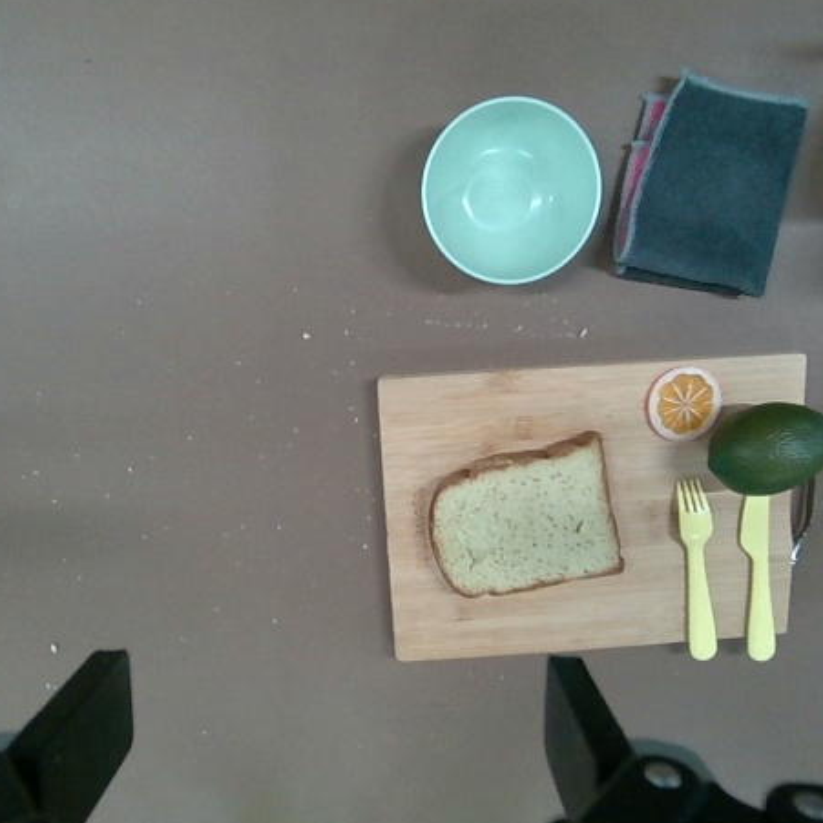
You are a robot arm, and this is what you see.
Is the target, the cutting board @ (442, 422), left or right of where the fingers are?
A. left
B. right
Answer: B
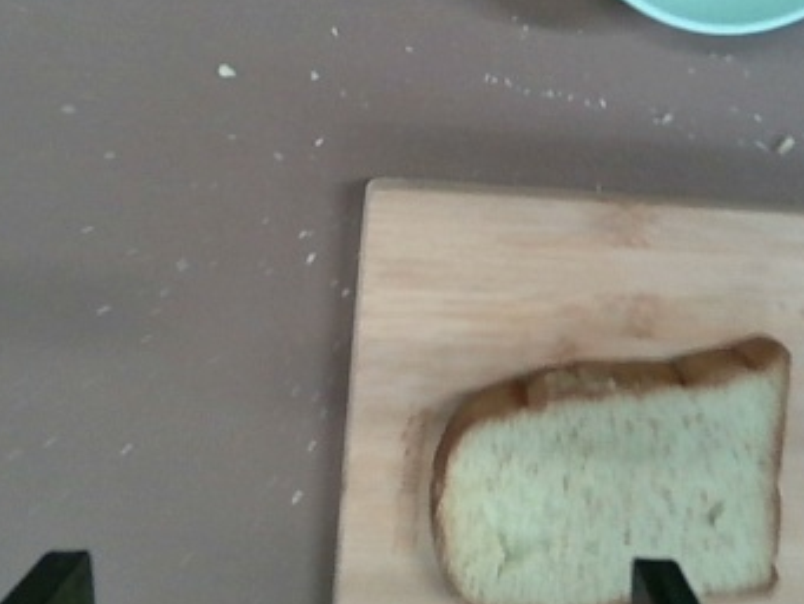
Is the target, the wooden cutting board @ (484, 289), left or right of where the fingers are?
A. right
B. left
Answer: A
